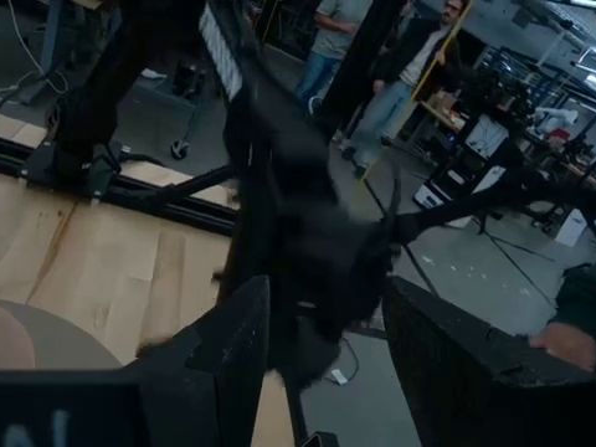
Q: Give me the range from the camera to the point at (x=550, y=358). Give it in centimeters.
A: 6.4 centimeters
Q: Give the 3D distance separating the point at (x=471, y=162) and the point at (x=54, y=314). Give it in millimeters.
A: 4159 millimeters
